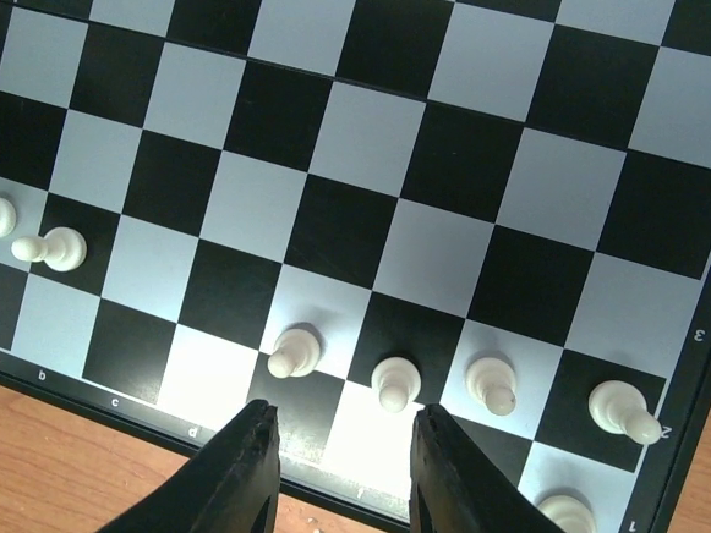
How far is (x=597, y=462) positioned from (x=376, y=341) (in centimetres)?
7.9

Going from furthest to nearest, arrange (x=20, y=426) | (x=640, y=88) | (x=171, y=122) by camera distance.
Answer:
(x=20, y=426)
(x=171, y=122)
(x=640, y=88)

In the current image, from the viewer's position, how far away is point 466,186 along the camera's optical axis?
15.4cm

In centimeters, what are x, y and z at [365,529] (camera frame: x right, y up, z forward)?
(0.4, -9.9, 18.1)

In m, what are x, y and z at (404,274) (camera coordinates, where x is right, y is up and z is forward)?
(0.016, -0.003, 0.158)

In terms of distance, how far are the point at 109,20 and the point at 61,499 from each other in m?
0.19

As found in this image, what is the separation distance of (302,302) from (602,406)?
0.10 m

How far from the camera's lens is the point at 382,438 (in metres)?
0.16

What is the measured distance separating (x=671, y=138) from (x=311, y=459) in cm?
15.4

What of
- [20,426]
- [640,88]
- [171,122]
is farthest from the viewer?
[20,426]

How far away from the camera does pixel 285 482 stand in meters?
0.17

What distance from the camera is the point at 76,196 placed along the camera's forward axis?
17.3cm

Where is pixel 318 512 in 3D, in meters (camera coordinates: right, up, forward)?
(-0.014, -0.094, 0.183)

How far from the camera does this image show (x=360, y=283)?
0.16 m

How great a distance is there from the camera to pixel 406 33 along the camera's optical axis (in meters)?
0.15

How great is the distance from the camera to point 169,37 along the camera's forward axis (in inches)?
6.51

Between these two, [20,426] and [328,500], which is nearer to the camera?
[328,500]

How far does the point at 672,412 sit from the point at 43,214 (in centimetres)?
22.6

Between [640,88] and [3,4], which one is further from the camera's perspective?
[3,4]

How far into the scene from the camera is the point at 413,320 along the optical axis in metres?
0.16

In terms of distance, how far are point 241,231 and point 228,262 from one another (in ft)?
0.04

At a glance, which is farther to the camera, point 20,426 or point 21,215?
point 20,426

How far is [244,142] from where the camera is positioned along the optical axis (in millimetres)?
163
